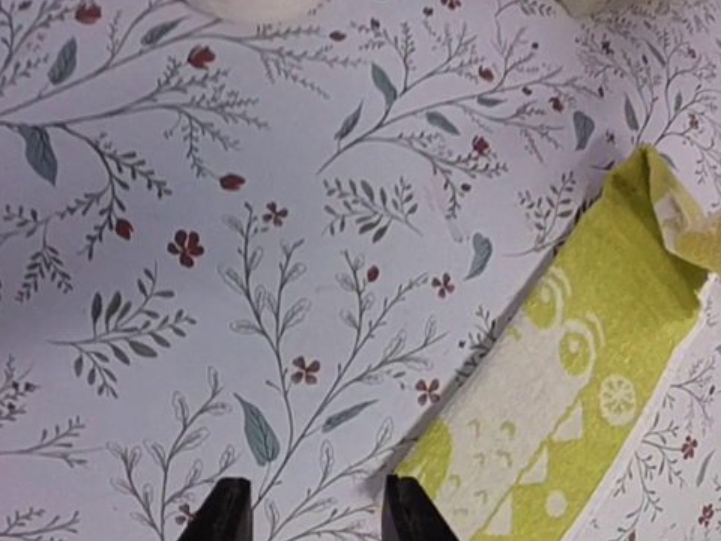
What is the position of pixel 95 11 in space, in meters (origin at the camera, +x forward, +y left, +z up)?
(0.234, 0.147, 0.145)

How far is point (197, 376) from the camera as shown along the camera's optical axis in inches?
8.58

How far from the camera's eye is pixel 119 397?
0.206 meters

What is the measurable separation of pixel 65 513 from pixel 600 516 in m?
0.291

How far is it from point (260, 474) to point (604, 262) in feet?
0.755

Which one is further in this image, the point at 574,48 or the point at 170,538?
the point at 574,48

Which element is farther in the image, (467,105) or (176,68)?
(467,105)

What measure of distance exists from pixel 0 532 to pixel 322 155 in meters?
0.247

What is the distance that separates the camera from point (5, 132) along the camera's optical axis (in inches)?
8.19

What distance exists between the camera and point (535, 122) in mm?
305

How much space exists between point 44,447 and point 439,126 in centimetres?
26.3

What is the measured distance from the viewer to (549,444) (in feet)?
0.853

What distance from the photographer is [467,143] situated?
0.936 feet

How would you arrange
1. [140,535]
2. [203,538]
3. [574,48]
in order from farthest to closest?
[574,48], [140,535], [203,538]

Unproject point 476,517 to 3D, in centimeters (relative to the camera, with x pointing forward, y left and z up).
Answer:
(24.0, -6.1, -12.7)

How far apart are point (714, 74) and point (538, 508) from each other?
435 millimetres

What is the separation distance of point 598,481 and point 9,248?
0.340 meters

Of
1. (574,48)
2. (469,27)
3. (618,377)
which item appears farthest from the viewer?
(574,48)

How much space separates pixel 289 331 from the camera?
9.24 inches

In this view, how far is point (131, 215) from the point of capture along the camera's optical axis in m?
0.222

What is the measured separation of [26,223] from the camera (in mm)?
205

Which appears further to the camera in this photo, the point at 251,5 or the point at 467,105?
the point at 467,105

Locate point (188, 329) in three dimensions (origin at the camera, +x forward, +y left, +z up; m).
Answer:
(0.221, 0.077, -0.027)
